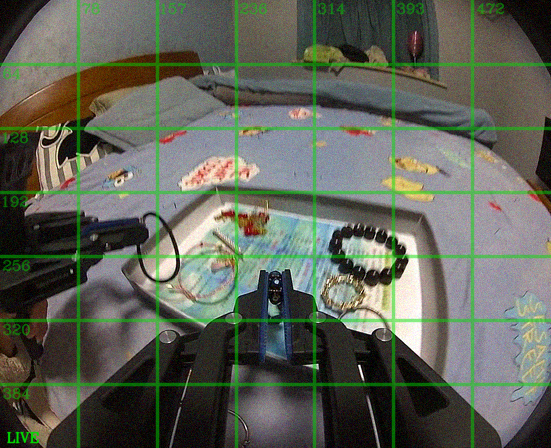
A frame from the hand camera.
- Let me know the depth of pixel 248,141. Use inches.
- 22.2 inches
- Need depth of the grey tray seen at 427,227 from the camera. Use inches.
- 7.4 inches
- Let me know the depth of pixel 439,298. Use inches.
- 5.0 inches
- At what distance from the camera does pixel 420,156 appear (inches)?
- 17.1 inches
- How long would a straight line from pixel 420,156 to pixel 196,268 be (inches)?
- 22.2 inches
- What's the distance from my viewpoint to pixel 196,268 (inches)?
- 8.7 inches
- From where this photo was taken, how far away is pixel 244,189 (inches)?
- 11.6 inches
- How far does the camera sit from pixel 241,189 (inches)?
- 11.7 inches
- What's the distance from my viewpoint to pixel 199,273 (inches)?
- 8.5 inches
